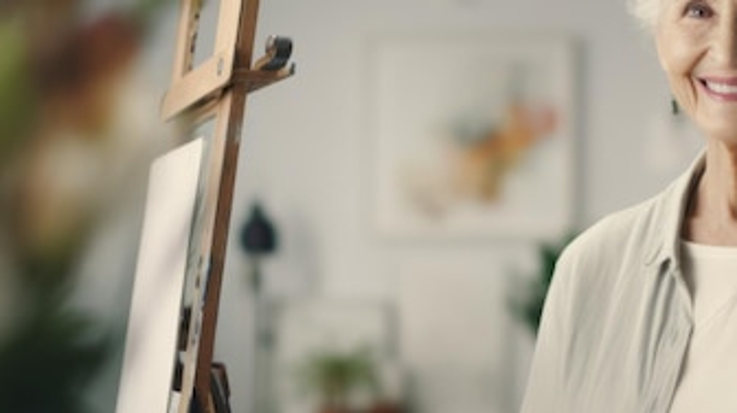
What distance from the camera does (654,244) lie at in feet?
5.11

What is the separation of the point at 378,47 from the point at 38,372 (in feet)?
6.62

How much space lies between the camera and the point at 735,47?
4.76 ft

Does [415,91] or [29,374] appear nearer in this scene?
[29,374]

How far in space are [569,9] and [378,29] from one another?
647mm

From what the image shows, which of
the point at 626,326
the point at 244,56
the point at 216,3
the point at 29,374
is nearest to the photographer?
the point at 626,326

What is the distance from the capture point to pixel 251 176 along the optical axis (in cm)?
487

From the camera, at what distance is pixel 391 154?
4.88m

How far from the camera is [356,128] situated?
489 centimetres

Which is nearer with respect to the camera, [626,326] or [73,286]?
[626,326]

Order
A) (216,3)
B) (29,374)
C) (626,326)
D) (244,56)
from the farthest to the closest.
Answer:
(216,3) > (29,374) > (244,56) > (626,326)

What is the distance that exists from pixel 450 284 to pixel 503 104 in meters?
0.63

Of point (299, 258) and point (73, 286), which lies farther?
point (299, 258)

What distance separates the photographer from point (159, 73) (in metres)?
5.12

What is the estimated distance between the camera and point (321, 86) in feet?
16.1

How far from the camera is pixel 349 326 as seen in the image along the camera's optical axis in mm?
4799

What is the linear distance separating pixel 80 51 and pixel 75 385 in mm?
777

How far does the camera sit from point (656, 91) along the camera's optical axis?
15.8ft

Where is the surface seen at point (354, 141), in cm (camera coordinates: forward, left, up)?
(489, 5, 22)

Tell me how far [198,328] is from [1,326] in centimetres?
136

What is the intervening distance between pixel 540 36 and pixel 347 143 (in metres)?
0.74

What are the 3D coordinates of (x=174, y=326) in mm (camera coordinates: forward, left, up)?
(2043, 272, -168)

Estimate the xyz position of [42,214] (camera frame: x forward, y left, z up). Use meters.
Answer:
(3.29, 0.73, -0.02)
